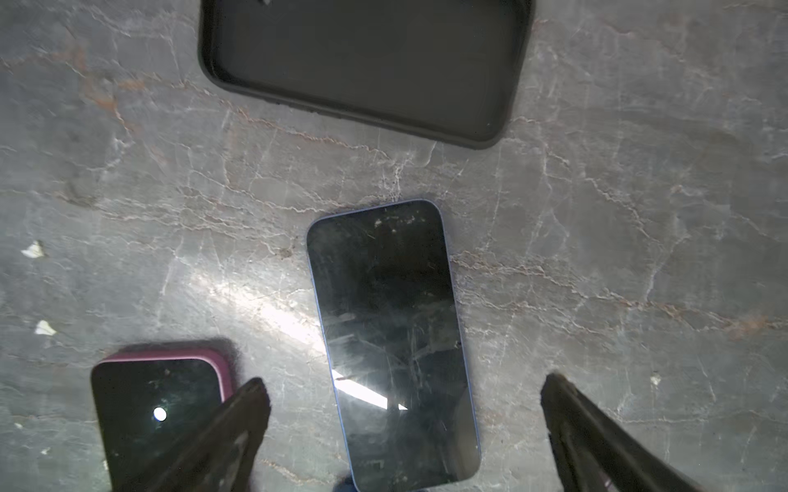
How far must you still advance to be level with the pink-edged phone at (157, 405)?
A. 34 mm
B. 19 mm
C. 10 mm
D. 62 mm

A. 34 mm

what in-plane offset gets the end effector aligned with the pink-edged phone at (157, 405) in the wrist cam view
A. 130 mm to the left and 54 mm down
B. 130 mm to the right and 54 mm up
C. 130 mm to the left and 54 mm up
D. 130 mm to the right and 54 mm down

A. 130 mm to the left and 54 mm down

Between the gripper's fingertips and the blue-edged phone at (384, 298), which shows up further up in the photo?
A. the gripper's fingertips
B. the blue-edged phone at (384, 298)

B. the blue-edged phone at (384, 298)

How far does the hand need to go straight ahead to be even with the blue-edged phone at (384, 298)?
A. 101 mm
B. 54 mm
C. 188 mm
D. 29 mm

B. 54 mm

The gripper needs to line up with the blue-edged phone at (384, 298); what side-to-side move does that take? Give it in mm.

9 mm to the left

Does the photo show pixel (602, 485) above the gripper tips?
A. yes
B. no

B. no

